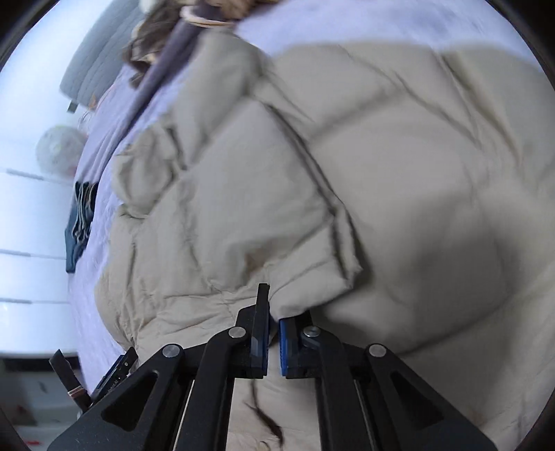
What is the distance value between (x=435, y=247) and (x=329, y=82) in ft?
0.380

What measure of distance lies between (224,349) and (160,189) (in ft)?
0.550

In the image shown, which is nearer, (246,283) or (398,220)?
(398,220)

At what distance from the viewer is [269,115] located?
0.393 feet

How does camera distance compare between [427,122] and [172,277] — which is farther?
[172,277]

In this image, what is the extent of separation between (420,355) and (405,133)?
0.120m

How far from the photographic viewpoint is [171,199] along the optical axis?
164 millimetres

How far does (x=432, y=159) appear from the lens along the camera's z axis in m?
0.079

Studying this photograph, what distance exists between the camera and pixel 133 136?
1.146 ft

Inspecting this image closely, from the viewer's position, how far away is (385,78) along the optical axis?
0.295ft

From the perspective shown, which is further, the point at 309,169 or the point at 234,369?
the point at 309,169

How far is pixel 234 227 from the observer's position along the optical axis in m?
0.126

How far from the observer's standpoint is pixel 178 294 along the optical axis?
0.157 m

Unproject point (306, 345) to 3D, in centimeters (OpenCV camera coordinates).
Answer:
(1.4, 4.4, 7.8)

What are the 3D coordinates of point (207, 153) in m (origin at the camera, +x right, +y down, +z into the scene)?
(-0.046, -0.060, 0.142)

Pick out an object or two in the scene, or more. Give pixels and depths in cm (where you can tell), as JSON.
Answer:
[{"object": "grey quilted pillow", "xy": [93, 69]}, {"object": "jacket", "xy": [347, 156], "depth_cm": 10.6}]

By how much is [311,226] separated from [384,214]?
0.038 metres

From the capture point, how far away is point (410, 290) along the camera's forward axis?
85mm
